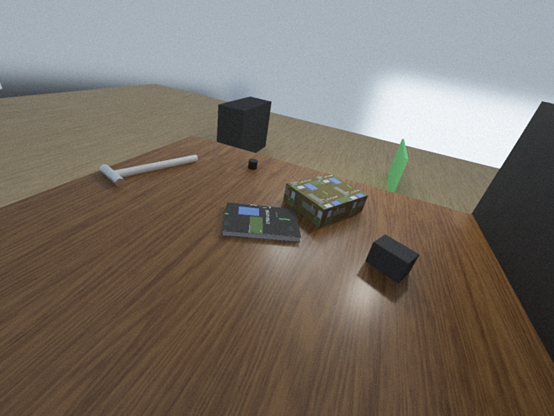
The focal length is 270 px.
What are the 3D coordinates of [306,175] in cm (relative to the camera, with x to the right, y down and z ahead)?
(11.4, -12.5, 106.1)

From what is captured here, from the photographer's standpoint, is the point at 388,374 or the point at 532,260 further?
the point at 532,260

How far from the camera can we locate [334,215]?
0.786 metres

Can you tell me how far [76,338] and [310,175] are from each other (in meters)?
0.855

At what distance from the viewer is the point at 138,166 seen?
855 mm

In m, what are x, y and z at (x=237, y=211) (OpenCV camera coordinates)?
(-0.108, 0.010, 0.742)

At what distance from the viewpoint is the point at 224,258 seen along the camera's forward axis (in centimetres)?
60.4

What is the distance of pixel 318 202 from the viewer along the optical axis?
76.1 cm

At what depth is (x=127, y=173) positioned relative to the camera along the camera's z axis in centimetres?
82.8

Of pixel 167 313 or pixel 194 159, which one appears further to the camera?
pixel 194 159

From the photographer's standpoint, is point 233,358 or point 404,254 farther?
point 404,254

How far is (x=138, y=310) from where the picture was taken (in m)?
0.465

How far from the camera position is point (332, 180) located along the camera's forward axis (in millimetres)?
907

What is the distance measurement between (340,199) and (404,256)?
251mm

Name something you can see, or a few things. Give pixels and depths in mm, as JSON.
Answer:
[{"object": "box", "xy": [324, 199], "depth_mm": 785}, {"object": "block", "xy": [391, 258], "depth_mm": 617}, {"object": "book", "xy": [260, 222], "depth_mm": 715}, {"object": "hammer", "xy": [143, 168], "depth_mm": 861}]

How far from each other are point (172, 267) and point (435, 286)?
0.588m

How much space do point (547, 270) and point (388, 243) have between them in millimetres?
327

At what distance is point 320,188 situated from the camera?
2.767ft
